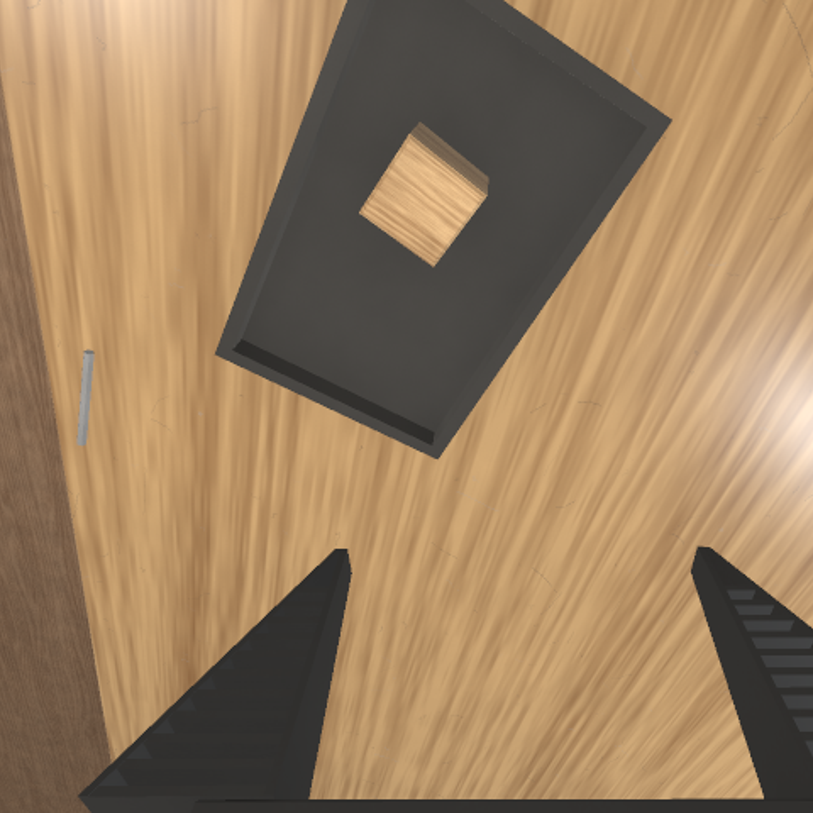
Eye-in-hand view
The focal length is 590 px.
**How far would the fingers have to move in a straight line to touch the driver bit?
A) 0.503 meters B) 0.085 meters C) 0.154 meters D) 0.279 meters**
D) 0.279 meters

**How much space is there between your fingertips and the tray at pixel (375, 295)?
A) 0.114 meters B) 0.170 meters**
B) 0.170 meters

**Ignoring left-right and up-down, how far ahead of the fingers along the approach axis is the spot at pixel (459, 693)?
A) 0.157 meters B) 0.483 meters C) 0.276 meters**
A) 0.157 meters

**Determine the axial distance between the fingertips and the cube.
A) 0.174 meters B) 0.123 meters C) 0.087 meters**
B) 0.123 meters

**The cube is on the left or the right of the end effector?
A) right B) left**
B) left

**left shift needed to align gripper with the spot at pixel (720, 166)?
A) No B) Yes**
A) No

